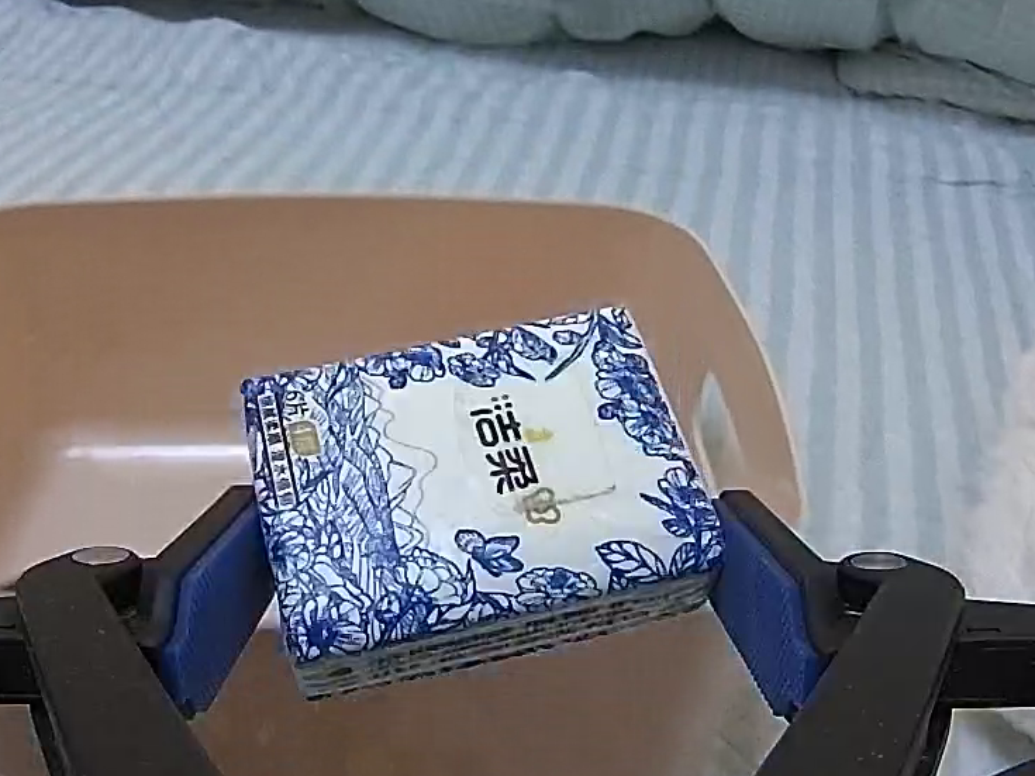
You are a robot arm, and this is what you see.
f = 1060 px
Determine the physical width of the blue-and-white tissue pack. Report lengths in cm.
5.6
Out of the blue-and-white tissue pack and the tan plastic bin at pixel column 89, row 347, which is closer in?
blue-and-white tissue pack
